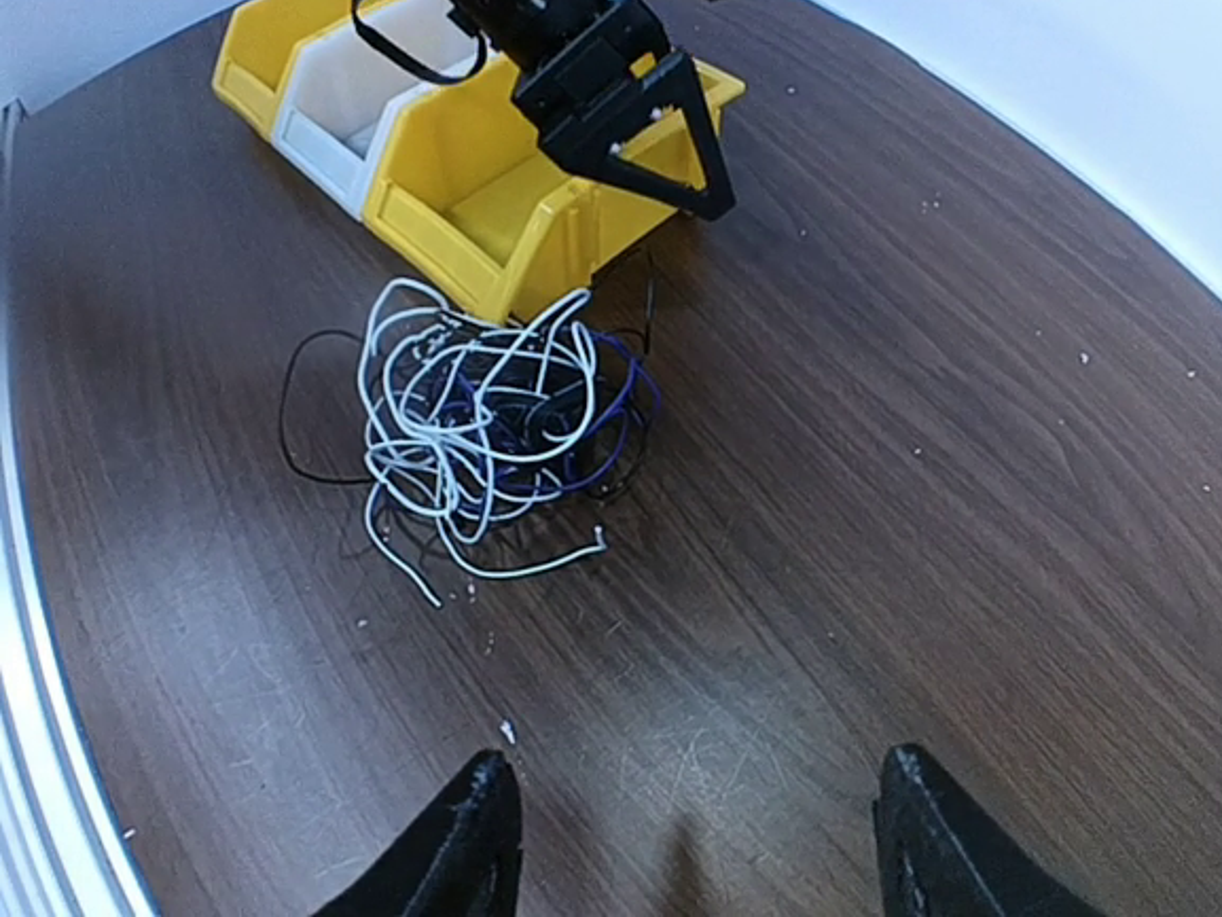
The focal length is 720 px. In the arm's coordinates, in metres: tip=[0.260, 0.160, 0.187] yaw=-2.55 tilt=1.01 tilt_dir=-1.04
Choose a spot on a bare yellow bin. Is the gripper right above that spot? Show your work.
Bare yellow bin: at (530, 234)
Spot straight below the gripper: (658, 818)
Offset right in the image ≈ -0.060 m
Offset up in the image ≈ 0.224 m
Image right, in the arm's axes = (cos(yaw), sin(yaw)) = (cos(-2.55), sin(-2.55)) = (-0.830, -0.558)
Image up, in the arm's axes = (-sin(yaw), cos(yaw)) = (0.558, -0.830)
Move = offset right × image right + offset up × image up = -0.060 × (-0.830, -0.558) + 0.224 × (0.558, -0.830) = (0.175, -0.152) m
Target = tip + move = (0.260, 0.160) + (0.175, -0.152) = (0.435, 0.008) m
Length of the move = √(0.175² + (-0.152)²) = 0.232 m
Lined up (within 0.02 m)? 0.232 ≥ 0.02, so no
